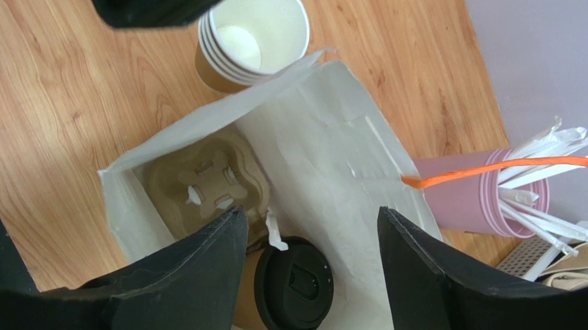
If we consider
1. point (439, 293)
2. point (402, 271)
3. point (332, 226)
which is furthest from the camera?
point (332, 226)

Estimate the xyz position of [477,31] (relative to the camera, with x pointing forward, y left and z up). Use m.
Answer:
(0.622, -0.323, 0.235)

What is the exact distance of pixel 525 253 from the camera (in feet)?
1.86

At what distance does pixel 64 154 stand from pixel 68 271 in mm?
111

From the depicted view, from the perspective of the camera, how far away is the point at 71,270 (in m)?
0.35

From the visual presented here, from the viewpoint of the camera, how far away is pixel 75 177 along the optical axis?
1.175 feet

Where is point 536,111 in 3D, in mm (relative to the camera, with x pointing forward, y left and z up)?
(585, -408, 89)

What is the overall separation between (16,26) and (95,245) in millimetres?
216

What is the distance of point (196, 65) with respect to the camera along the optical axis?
1.308 ft

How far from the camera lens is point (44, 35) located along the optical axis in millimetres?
356

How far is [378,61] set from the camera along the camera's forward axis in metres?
0.53

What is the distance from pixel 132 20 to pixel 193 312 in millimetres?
63

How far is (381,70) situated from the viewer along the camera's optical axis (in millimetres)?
528

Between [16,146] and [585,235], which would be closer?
[16,146]

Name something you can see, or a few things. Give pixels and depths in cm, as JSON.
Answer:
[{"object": "cardboard carrier", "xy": [203, 186], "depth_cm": 38.9}, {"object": "bag", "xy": [330, 156], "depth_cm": 24.6}]

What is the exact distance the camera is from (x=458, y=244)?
0.57 metres

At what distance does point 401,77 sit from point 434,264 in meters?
0.50

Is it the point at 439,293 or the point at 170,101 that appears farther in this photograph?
the point at 170,101
